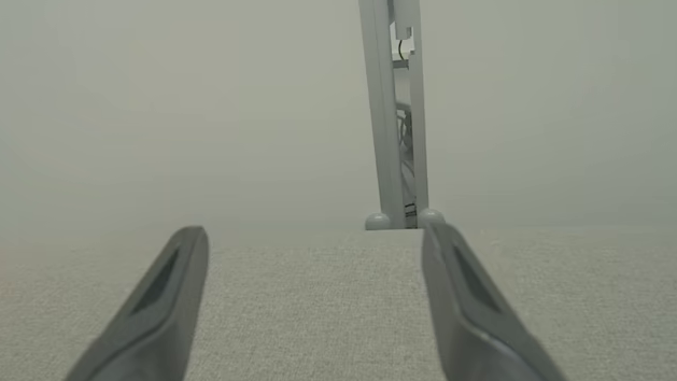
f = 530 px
**What distance is pixel <81, 27> from the camera at?
a: 494 millimeters
b: 768 millimeters**
b

**What distance is pixel <1, 106> from the camera at?
a: 853 millimeters
b: 2849 millimeters
c: 1559 millimeters
d: 467 millimeters**
a

**What distance is pixel <378, 247> from the camera at?
a: 774 millimeters
b: 276 millimeters
c: 463 millimeters
d: 165 millimeters**
c

**What distance is pixel <555, 46> from the camera at?
a: 451 millimeters
b: 670 millimeters**
b

**What distance is pixel <465, 126> from the camera at?
a: 1489 millimeters
b: 736 millimeters**
b

**What distance is pixel <28, 296> from the camera at?
a: 433 millimeters
b: 120 millimeters
c: 228 millimeters
d: 63 millimeters**
a

